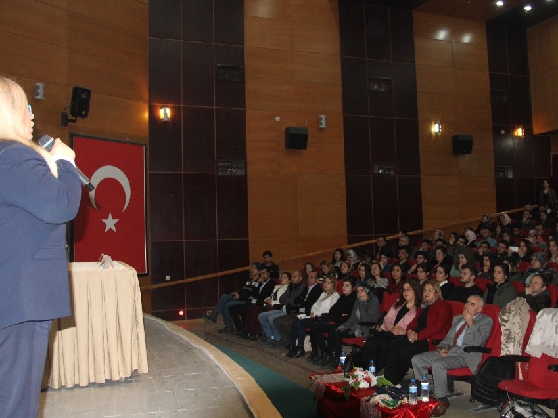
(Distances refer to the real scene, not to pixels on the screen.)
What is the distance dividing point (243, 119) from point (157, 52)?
1971 mm

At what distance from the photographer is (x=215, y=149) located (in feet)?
34.0

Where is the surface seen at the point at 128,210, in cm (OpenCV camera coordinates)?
(-257, 2, 944)

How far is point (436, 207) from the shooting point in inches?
467

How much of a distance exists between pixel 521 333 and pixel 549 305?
734 millimetres

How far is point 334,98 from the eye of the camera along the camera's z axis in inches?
444

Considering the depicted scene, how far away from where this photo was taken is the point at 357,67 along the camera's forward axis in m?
11.5

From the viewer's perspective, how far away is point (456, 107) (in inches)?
485

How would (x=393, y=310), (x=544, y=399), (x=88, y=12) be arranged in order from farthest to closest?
(x=88, y=12) → (x=393, y=310) → (x=544, y=399)

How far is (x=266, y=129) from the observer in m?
10.7

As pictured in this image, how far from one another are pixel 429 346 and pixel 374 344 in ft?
1.75

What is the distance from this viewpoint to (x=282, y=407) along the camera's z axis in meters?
4.97

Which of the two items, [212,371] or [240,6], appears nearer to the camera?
[212,371]

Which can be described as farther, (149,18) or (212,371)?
(149,18)

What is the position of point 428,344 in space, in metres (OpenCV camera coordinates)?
(1.41, 1.28, 5.13)

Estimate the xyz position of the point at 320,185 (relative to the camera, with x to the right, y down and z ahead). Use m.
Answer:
(0.84, -0.48, 11.04)

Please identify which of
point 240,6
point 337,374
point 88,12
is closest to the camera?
point 337,374

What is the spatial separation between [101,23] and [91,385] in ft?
23.8

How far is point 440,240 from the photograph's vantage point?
909cm

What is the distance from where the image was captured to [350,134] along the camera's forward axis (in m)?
11.3

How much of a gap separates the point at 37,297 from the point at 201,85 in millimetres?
9397

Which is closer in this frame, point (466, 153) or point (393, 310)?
point (393, 310)

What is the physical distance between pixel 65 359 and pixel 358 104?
914 centimetres
